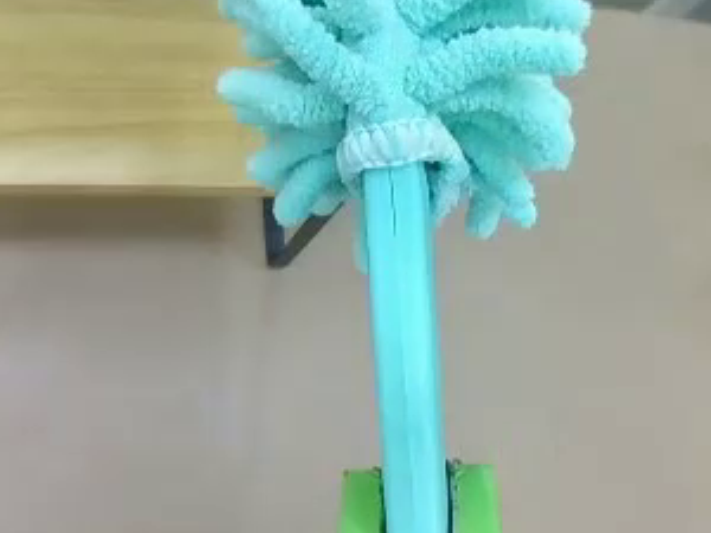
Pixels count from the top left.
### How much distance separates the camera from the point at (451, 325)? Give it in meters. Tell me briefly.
Looks like 0.564 m.

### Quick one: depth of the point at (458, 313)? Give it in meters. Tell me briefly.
0.567 m from the camera.

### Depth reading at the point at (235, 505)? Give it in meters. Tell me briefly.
Approximately 0.502 m.

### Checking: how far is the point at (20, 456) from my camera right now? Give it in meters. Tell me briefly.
Roughly 0.471 m.

